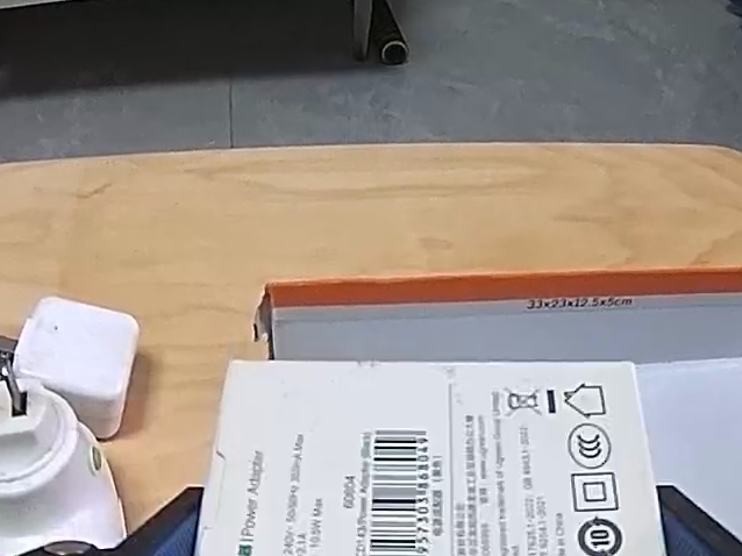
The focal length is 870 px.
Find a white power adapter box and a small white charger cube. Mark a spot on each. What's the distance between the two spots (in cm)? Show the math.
White power adapter box: at (412, 532), depth ≈ 13.2 cm
Small white charger cube: at (76, 348), depth ≈ 28.3 cm
Gap across the image ≈ 12.2 cm
Depth gap = 28.3 − 13.2 = 15.1 cm
Distance = √(gap across the image² + depth gap²) = √(12.2² + 15.1²) = 19.4 cm
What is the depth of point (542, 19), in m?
1.432
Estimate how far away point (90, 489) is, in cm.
23.6
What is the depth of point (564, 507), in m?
0.135
